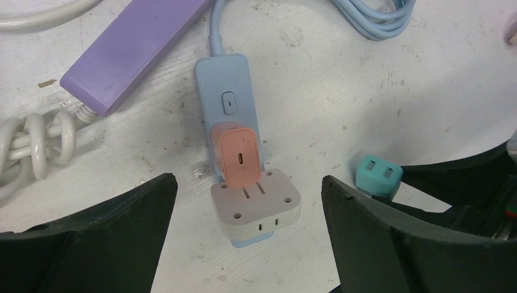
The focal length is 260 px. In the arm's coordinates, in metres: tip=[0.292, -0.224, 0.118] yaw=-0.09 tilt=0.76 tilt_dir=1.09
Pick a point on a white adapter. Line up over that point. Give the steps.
White adapter: pixel (259, 207)
Where the gripper would land: (232, 164)
Offset right in the image ≈ 0.019 m
Offset up in the image ≈ -0.034 m
Image right, in the arm's axes = (cos(yaw), sin(yaw)) = (cos(-0.09), sin(-0.09)) = (0.996, -0.090)
Image up, in the arm's axes = (-sin(yaw), cos(yaw)) = (0.090, 0.996)
Move = offset right × image right + offset up × image up = 0.019 × (0.996, -0.090) + (-0.034) × (0.090, 0.996) = (0.016, -0.036) m
Target = tip + move = (0.292, -0.224) + (0.016, -0.036) = (0.308, -0.260) m
Length of the move = √(0.016² + (-0.036)²) = 0.039 m
Lined up before moving (within 0.02 m)? 0.039 ≥ 0.02, so no
